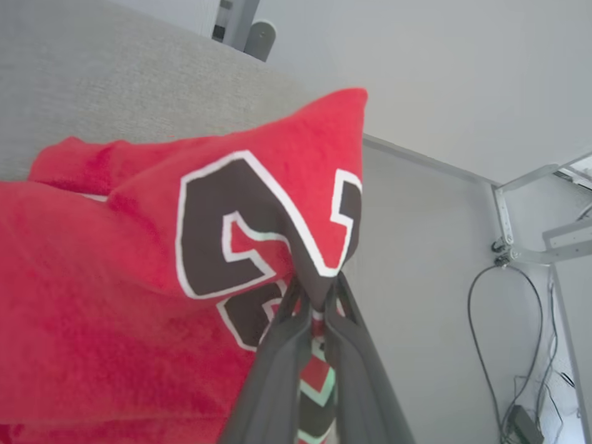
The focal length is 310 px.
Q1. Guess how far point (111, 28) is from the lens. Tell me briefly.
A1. Maybe 277 mm.

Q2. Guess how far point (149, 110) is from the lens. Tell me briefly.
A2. Maybe 258 mm.

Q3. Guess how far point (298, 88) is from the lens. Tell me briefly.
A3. Maybe 363 mm.

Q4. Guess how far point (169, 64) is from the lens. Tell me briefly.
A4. Maybe 288 mm.

